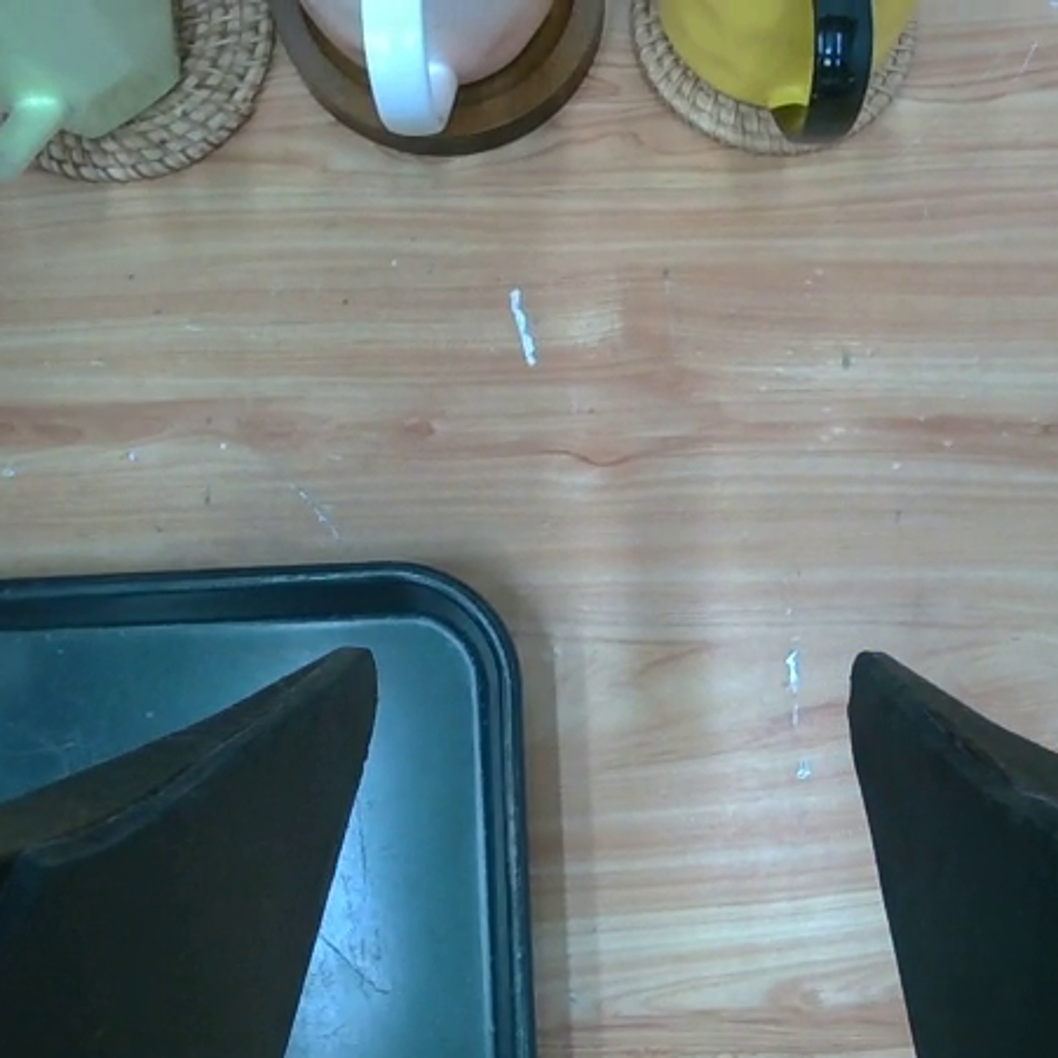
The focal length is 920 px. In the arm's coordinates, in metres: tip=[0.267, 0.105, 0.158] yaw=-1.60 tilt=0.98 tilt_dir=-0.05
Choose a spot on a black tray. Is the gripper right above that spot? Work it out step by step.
Black tray: at (41, 679)
Where the gripper would land: (612, 668)
Offset right in the image ~ -0.180 m
Offset up in the image ~ -0.004 m
Image right, in the arm's axes = (cos(yaw), sin(yaw)) = (cos(-1.60), sin(-1.60)) = (-0.029, -1.000)
Image up, in the arm's axes = (-sin(yaw), cos(yaw)) = (1.000, -0.029)
Move = offset right * image right + offset up * image up = -0.180 * (-0.029, -1.000) + (-0.004) * (1.000, -0.029) = (0.001, 0.180) m
Target = tip + move = (0.267, 0.105) + (0.001, 0.180) = (0.268, 0.285) m
Distance to move = sqrt(0.001**2 + 0.180**2) = 0.180 m
Lined up (within 0.02 m)? 0.180 >= 0.02, so no
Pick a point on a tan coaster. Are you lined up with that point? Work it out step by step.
Tan coaster: at (735, 123)
Where the gripper would land: (612, 668)
Offset right in the image ~ 0.040 m
Offset up in the image ~ 0.179 m
Image right, in the arm's axes = (cos(yaw), sin(yaw)) = (cos(-1.60), sin(-1.60)) = (-0.029, -1.000)
Image up, in the arm's axes = (-sin(yaw), cos(yaw)) = (1.000, -0.029)
Move = offset right * image right + offset up * image up = 0.040 * (-0.029, -1.000) + 0.179 * (1.000, -0.029) = (0.178, -0.045) m
Target = tip + move = (0.267, 0.105) + (0.178, -0.045) = (0.445, 0.060) m
Distance to move = sqrt(0.178**2 + (-0.045)**2) = 0.184 m
Lined up (within 0.02 m)? 0.184 >= 0.02, so no
